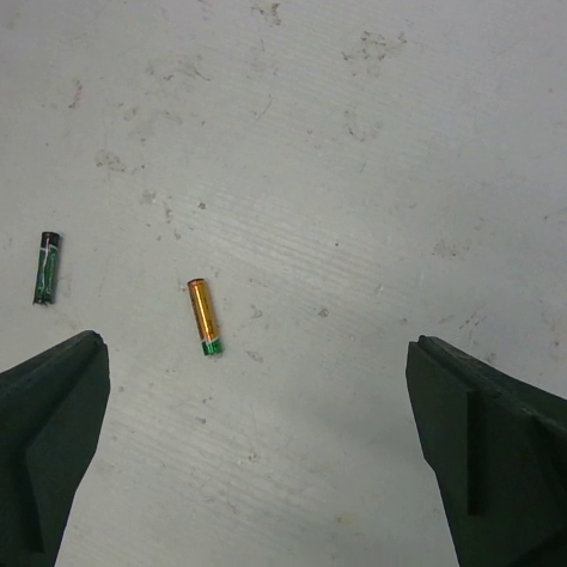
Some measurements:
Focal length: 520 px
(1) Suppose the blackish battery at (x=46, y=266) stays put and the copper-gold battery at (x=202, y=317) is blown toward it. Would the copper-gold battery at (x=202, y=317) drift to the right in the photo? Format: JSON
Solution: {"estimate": "no"}
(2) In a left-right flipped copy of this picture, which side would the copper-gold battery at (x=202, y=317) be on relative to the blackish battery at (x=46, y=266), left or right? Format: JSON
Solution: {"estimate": "left"}
